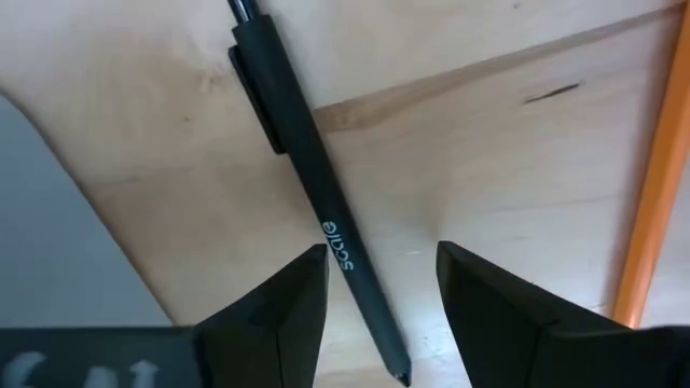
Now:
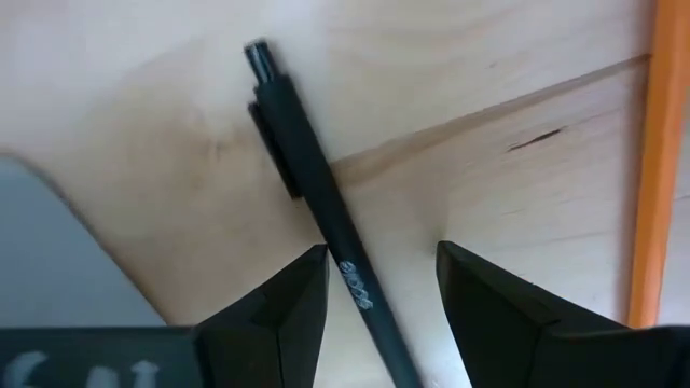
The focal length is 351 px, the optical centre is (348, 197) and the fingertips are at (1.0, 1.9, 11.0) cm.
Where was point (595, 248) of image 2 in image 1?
[598, 213]
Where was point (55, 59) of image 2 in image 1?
out of view
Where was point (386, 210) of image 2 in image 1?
[378, 163]
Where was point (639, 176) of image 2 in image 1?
[653, 137]
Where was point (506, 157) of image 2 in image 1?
[518, 111]
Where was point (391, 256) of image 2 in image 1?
[378, 216]
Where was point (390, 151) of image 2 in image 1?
[386, 99]
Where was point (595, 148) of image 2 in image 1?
[612, 105]
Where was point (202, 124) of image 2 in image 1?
[195, 53]
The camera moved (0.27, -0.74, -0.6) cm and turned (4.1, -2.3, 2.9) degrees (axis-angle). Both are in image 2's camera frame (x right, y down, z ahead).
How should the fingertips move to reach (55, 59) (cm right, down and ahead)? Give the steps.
In image 1: out of view, so can't triangulate
Depth by eye ≈ 9.5 cm
Right of the camera = (x - centre x) · depth / focal length = (55 - 348) · 9.5 / 351 = -7.9 cm
Down from the camera = (y - centre y) · depth / focal length = (59 - 197) · 9.5 / 351 = -3.7 cm
Offset = (right, down, depth) - fingertips = (-7.9, -3.7, 9.5) - (1.0, 1.9, 11.0) = (-8.9, -5.6, -1.5) cm
Between the fingers? no
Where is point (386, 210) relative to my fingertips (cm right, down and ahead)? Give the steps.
In image 1: (378, 163)
Lens distortion: small
Corrected for the turn = (378, 163) rotated by (-4.1, 2.3, -2.9) degrees = (391, 186)
Shift in y = 186 - 210 = -24 px
Pixels from centre = 186 - 197 = -11 px
Depth = (focal length · move down - pixels from centre · move ahead) / shift = (351 · (-0.74) - (-11) · (-0.6)) / (-24) = (-259.74 - 6.6) / (-24) = -266.34 / (-24) = 11.1 cm
Right of the camera = (x - centre x) · depth / focal length = (386 - 348) · 11.1 / 351 = 1.2 cm
Down from the camera = (y - centre y) · depth / focal length = (210 - 197) · 11.1 / 351 = 0.4 cm
Offset = (right, down, depth) - fingertips = (1.2, 0.4, 11.1) - (1.0, 1.9, 11.0) = (0.2, -1.5, 0.1) cm
Between the fingers? maybe
